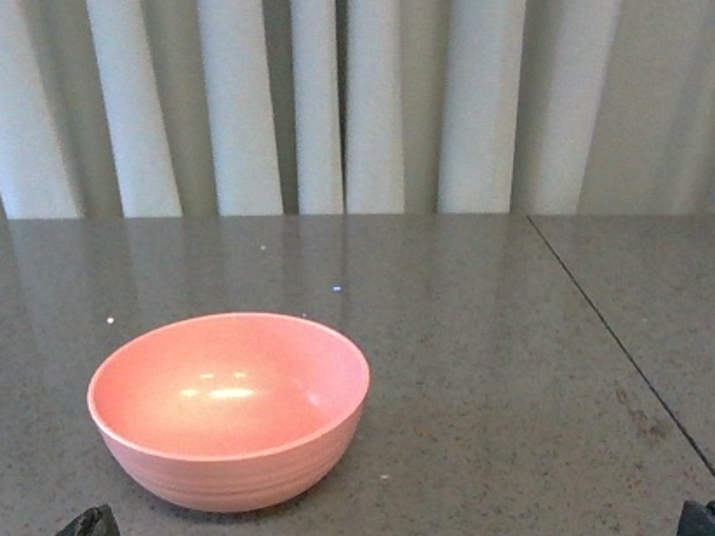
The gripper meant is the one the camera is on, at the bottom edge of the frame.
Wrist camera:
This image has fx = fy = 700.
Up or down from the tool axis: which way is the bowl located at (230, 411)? Go down.
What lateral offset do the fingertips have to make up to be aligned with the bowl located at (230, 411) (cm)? Close to 5.9 centimeters left.
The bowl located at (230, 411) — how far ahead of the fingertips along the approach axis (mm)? Around 247 millimeters to go.
